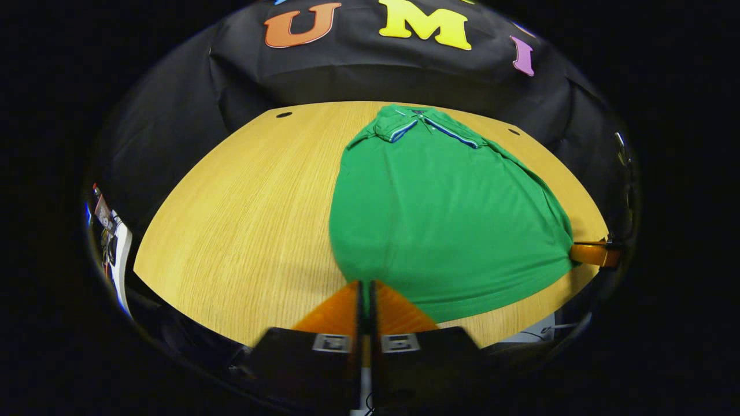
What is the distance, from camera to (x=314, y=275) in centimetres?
14.9

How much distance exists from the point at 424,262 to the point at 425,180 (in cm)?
12.6

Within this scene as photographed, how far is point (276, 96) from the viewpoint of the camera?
52.1 cm

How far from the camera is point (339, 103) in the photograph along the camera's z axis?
534mm

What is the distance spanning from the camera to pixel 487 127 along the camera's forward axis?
0.44 meters

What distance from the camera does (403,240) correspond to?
0.571 ft

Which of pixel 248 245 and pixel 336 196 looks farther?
pixel 336 196

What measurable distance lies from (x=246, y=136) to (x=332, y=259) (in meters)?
0.44

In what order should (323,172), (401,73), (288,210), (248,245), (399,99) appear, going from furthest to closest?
(399,99) → (401,73) → (323,172) → (288,210) → (248,245)

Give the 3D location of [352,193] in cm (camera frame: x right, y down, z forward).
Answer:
(-1.9, -2.4, 21.7)

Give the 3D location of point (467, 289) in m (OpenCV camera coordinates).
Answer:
(0.094, 0.084, 0.142)

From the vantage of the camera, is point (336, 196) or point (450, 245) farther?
point (336, 196)

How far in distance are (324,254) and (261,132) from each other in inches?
16.77

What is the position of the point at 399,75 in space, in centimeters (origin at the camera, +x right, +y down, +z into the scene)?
(10.5, -52.1, 46.1)

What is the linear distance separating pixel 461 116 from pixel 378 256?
604mm

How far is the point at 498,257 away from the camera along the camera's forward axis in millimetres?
156

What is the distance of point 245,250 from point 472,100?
79.9cm

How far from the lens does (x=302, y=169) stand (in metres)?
0.25

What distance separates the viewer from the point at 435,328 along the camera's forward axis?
7.8 centimetres

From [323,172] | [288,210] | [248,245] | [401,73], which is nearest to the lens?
[248,245]

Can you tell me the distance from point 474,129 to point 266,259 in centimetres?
57.2

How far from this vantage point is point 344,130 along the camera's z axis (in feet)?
1.16

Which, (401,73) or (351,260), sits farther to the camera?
(401,73)
